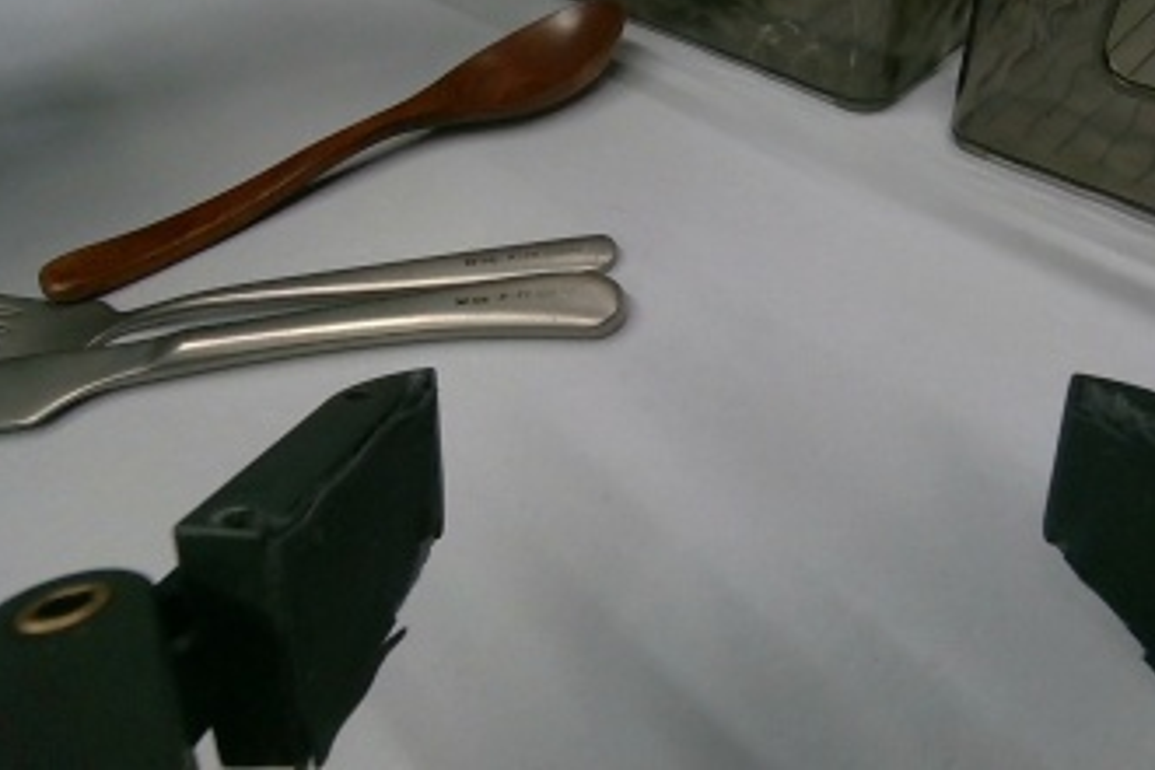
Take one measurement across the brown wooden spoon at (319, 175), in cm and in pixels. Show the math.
Physical size: about 17.4 cm
Edges: (67, 300), (622, 25)
Apparent size = sqrt((622 - 67)^2 + (300 - 25)^2) = 619 px
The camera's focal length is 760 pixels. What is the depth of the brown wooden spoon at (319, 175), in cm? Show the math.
Distance = focal length * physical size / apparent size = 760 * 17.4 / 619 = 21.4 cm
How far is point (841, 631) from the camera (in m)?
0.128
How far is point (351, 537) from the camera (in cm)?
6.9
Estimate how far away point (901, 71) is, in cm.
21.8
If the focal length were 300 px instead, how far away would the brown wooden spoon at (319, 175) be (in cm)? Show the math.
Distance = focal length * physical size / apparent size = 300 * 17.4 / 619 = 8.4 cm
